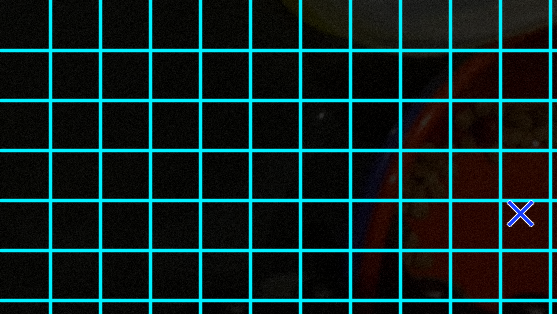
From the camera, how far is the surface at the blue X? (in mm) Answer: Close to 192 mm.
